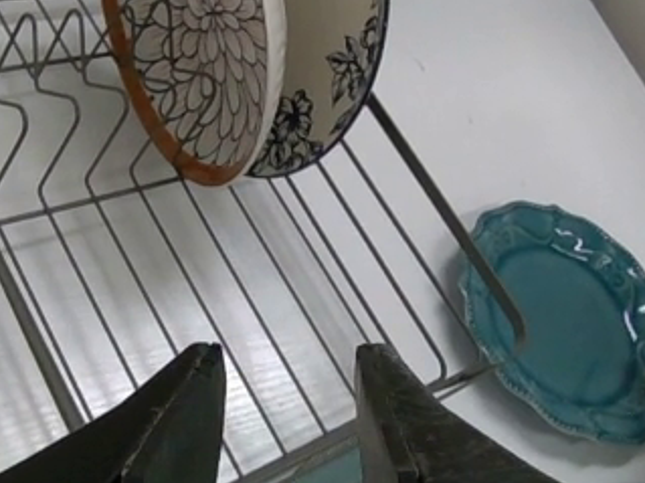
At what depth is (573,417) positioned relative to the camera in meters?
0.550

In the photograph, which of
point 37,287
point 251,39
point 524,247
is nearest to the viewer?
point 251,39

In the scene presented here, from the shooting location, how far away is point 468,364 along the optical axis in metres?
0.555

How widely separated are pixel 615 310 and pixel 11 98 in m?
0.482

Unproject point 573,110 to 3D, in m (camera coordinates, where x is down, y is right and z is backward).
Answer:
(-0.128, 0.245, -0.779)

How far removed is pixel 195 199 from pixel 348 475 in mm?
208

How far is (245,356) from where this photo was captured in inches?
19.16

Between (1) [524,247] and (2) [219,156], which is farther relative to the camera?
(1) [524,247]

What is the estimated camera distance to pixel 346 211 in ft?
1.911

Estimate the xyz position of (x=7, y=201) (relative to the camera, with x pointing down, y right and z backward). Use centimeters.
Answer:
(-2.4, -19.1, -47.7)

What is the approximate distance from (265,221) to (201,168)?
7.3 centimetres

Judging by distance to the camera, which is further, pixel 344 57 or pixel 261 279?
pixel 261 279

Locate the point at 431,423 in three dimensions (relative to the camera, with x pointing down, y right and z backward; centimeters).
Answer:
(2.3, 1.4, -9.9)

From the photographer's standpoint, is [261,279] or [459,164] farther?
[459,164]

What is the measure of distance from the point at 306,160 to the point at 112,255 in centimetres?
13.3

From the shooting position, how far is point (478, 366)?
0.554m

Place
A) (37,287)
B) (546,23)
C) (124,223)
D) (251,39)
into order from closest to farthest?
1. (251,39)
2. (37,287)
3. (124,223)
4. (546,23)

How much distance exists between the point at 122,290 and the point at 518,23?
53.5 cm

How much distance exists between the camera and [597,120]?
78.5cm

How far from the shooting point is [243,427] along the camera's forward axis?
461mm

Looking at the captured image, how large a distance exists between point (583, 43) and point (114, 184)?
0.562 metres

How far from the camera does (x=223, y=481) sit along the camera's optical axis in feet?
1.442

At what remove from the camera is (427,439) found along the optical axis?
94 mm
